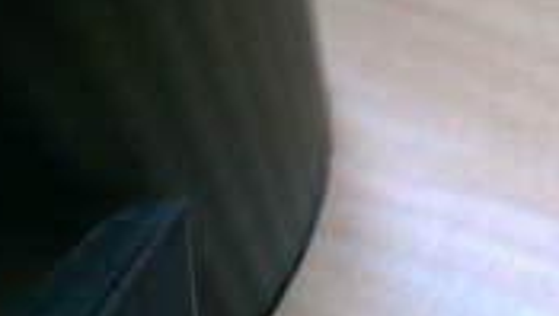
So how far away from us is point <62, 212> in this picture?
~8.8 cm
So how far away from us is point <544, 39> in this picture?
~18.3 cm
So how far away from us is point <522, 7> in this picture?
~19.2 cm
So how far away from us is point <14, 20> in this picture?
~7.3 cm
